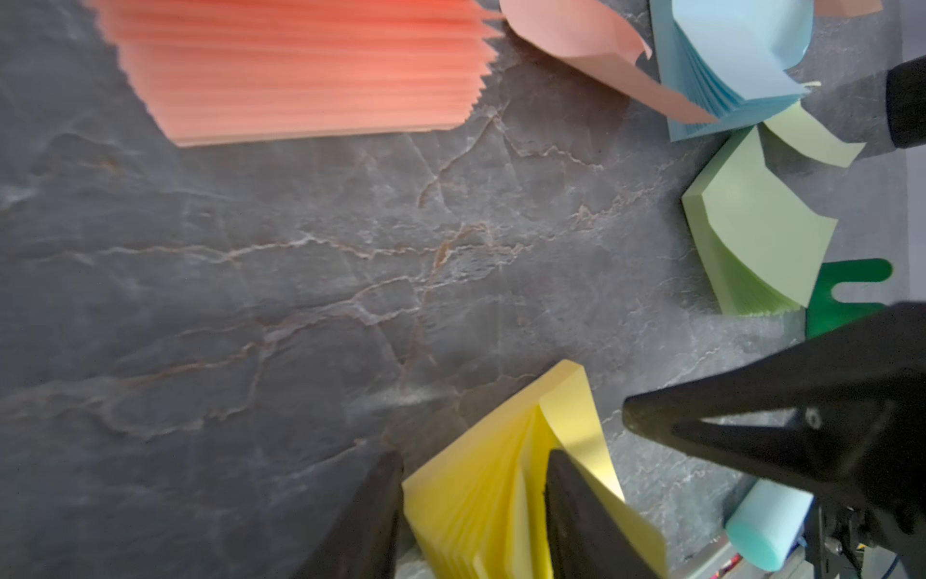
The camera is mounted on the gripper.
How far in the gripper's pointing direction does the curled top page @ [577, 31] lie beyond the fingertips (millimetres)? Roughly 96 mm.
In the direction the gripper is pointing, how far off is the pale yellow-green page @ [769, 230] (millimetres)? Roughly 111 mm.
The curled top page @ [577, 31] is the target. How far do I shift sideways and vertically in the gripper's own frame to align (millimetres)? Right 44 mm / up 114 mm.
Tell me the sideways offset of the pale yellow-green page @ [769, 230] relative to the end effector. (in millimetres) Right 168 mm.
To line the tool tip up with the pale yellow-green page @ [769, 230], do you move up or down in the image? Up.
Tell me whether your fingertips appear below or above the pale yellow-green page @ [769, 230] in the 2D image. Below.
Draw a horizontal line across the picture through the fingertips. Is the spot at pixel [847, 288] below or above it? Above.
